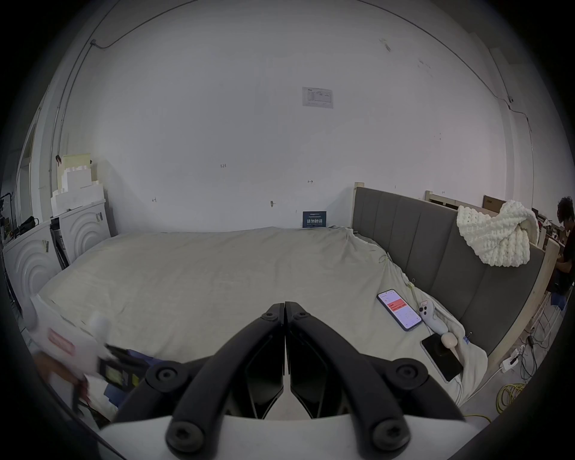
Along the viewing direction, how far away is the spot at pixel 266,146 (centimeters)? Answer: About 106.4 cm.
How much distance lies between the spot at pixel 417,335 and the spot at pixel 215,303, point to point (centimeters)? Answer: About 60.6 cm.
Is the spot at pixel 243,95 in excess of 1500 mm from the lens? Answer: No.
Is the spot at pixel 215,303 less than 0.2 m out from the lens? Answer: No.
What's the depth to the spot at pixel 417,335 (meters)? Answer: About 0.314 m.
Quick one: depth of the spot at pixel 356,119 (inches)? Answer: About 40.5 in.
